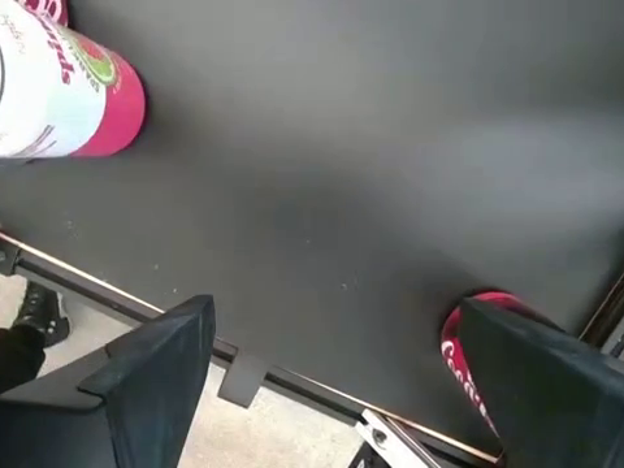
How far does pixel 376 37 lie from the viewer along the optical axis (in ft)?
0.839

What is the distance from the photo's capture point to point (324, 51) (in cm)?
25.7

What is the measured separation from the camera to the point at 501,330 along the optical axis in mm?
88

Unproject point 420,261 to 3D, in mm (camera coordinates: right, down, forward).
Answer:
(72, 19, 283)

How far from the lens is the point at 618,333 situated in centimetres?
28.1

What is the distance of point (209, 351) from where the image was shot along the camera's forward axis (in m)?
0.099

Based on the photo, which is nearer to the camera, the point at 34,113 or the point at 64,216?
the point at 34,113

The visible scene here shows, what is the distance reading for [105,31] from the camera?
25.3cm

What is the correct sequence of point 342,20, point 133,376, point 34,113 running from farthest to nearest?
point 342,20
point 34,113
point 133,376

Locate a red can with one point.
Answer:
(462, 363)

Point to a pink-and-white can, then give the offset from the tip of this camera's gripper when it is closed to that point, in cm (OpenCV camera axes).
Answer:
[4,78], offset (-11.5, -7.5, 3.5)

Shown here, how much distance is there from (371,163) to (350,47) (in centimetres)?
7.1

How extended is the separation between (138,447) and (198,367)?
27 mm

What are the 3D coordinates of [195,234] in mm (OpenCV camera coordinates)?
(-78, 0, 278)

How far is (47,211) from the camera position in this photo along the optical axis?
10.78 inches

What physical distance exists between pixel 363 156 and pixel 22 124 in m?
0.183

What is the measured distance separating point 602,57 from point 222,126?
23.5 centimetres

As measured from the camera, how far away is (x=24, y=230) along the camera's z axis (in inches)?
10.87

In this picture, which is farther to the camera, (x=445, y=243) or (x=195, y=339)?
(x=445, y=243)
